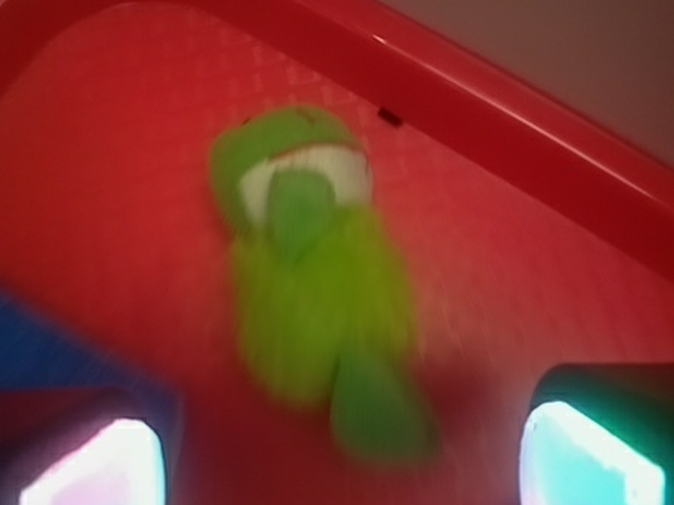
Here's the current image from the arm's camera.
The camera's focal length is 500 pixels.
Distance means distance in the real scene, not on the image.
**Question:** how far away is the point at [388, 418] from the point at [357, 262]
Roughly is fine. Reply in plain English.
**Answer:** Just about 3 centimetres.

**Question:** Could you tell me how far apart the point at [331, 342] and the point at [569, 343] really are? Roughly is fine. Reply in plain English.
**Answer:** I get 7 centimetres.

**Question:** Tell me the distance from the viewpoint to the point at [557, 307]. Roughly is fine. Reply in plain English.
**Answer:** 13 centimetres or so.

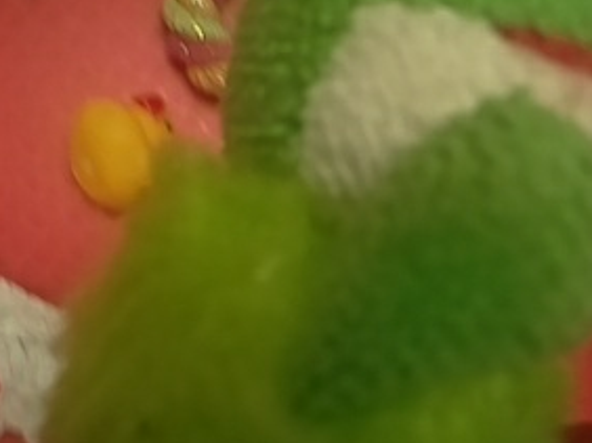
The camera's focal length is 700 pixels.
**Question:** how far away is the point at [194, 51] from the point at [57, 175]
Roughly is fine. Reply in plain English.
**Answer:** Just about 6 centimetres.

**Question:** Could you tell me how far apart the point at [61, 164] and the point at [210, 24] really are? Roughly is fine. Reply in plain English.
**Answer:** I get 6 centimetres.

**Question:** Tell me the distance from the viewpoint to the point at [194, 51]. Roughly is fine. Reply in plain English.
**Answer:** 22 centimetres or so.

